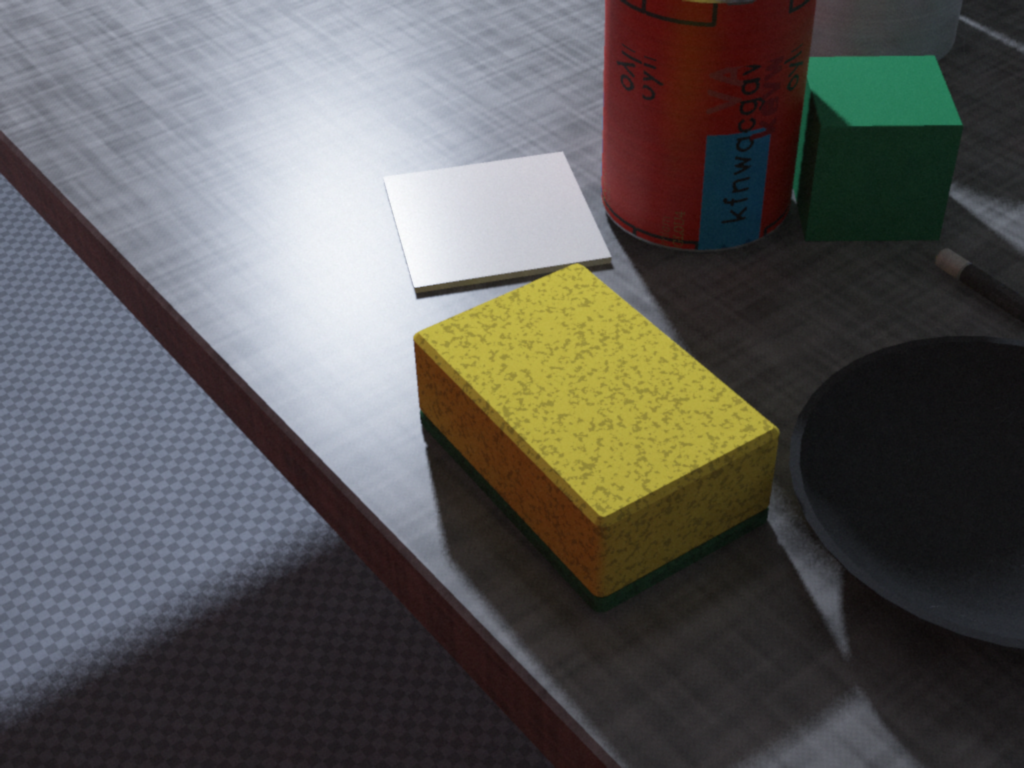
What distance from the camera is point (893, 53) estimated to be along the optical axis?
0.636 m

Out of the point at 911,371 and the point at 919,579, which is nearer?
the point at 919,579

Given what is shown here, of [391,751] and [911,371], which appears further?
[391,751]

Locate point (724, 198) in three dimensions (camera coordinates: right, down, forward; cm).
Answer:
(7.7, -6.7, 52.6)

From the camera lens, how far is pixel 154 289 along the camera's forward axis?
1.770 feet

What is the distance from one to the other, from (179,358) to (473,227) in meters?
0.122

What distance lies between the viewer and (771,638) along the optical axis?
0.411 metres

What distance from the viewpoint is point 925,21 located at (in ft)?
2.069

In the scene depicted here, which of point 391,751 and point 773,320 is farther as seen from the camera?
point 391,751

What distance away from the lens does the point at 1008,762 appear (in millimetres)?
379

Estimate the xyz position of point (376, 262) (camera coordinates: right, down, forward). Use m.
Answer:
(-0.051, -0.046, 0.549)

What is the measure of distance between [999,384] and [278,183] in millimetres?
293

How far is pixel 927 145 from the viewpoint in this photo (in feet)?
1.714

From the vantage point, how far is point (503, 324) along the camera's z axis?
1.499ft

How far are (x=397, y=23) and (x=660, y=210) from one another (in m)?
0.219

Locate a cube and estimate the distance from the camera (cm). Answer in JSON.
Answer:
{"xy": [875, 149], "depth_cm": 52.4}

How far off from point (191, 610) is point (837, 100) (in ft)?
3.388

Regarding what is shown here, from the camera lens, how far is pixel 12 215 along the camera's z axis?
1.924 m
